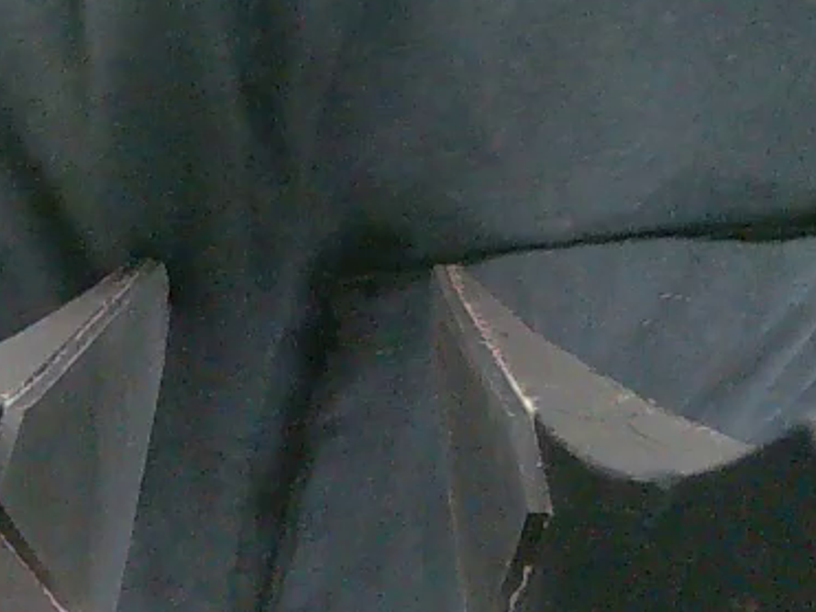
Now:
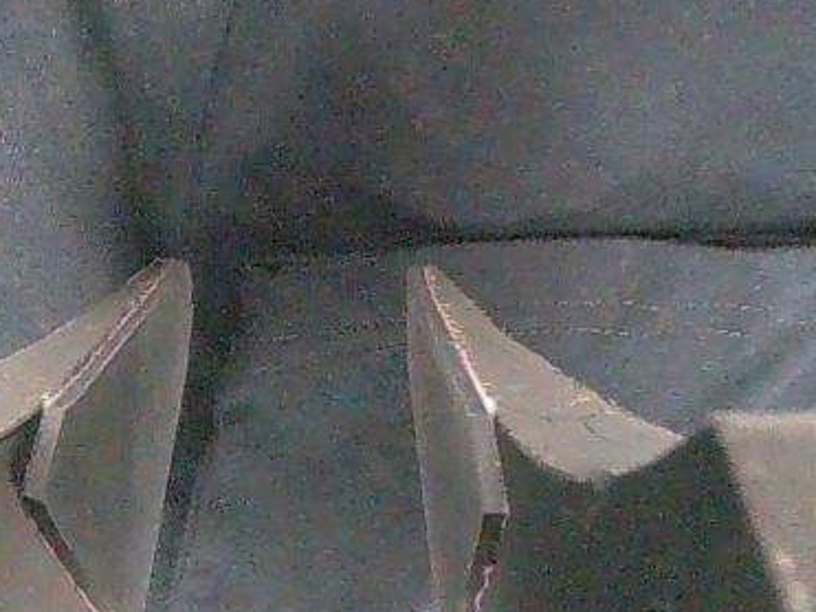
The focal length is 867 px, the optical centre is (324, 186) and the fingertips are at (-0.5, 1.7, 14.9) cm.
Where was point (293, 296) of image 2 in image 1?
[380, 309]
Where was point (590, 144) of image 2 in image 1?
[635, 155]
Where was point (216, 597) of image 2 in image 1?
[313, 607]
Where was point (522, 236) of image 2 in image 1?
[578, 242]
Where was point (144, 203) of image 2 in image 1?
[257, 221]
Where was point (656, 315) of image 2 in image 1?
[689, 305]
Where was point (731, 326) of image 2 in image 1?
[750, 310]
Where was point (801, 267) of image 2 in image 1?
[808, 254]
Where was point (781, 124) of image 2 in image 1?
[786, 129]
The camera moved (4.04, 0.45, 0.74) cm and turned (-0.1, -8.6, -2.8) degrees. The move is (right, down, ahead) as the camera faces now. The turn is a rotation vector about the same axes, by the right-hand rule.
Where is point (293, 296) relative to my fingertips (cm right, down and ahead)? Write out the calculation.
Match in image 1: (380, 309)
Lens distortion: small
Without the rotation = (380, 309) rotated by (0.1, 8.6, 2.8) degrees = (507, 316)
Shift in x = 507 − 293 = 214 px
Pixels from centre = 507 − 324 = 183 px
Depth = (focal length × move right − pixels from centre × move ahead) / shift = (867 × 4.04 − 183 × 0.74) / 214 = (3502.68 − 135.42) / 214 = 3367.26 / 214 = 15.7 cm
Right of the camera = (x − centre x) × depth / focal length = (293 − 324) × 15.7 / 867 = -0.6 cm
Down from the camera = (y − centre y) × depth / focal length = (296 − 186) × 15.7 / 867 = 2.0 cm
Offset = (right, down, depth) − fingertips = (-0.6, 2.0, 15.7) − (-0.5, 1.7, 14.9) = (-0.1, 0.3, 0.8) cm
Between the fingers? yes
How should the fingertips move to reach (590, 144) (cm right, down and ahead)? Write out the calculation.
Match in image 1: (635, 155)
Lens distortion: small
Without the rotation = (635, 155) rotated by (0.1, 8.6, 2.8) degrees = (793, 171)
Shift in x = 793 − 590 = 203 px
Pixels from centre = 793 − 324 = 469 px
Depth = (focal length × move right − pixels from centre × move ahead) / shift = (867 × 4.04 − 469 × 0.74) / 203 = (3502.68 − 347.06) / 203 = 3155.62 / 203 = 15.5 cm
Right of the camera = (x − centre x) × depth / focal length = (590 − 324) × 15.5 / 867 = 4.8 cm
Down from the camera = (y − centre y) × depth / focal length = (144 − 186) × 15.5 / 867 = -0.8 cm
Offset = (right, down, depth) − fingertips = (4.8, -0.8, 15.5) − (-0.5, 1.7, 14.9) = (5.3, -2.5, 0.6) cm
Between the fingers? no
